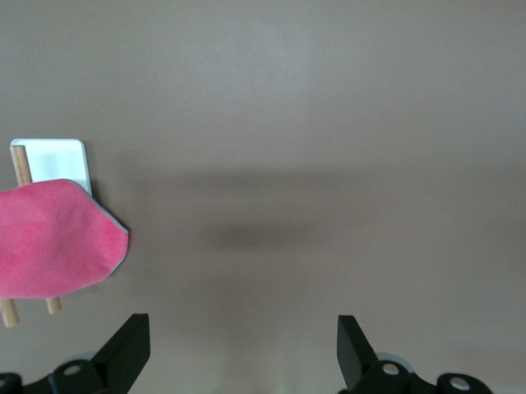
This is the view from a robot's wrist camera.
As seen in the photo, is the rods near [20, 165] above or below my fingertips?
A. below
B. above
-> B.
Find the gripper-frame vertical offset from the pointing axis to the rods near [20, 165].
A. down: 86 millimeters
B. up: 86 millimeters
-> B.
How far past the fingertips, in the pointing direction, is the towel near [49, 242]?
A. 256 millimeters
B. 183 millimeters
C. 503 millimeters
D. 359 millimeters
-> A.
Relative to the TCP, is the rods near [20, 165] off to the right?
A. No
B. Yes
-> A.
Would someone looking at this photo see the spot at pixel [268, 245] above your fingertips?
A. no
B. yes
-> B.
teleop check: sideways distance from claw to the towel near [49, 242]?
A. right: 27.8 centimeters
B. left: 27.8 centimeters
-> B.
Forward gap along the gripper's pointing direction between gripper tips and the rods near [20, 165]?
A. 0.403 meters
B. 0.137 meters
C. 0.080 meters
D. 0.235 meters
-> D.
